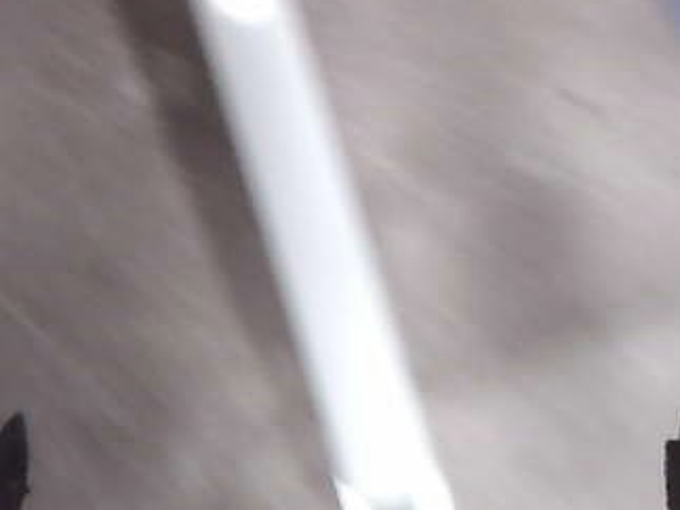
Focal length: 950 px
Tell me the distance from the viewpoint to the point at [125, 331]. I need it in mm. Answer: 204 mm
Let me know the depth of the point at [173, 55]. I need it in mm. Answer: 216 mm
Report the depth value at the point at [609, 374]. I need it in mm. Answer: 214 mm
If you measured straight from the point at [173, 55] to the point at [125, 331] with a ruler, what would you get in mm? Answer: 63 mm
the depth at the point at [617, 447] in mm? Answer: 211 mm
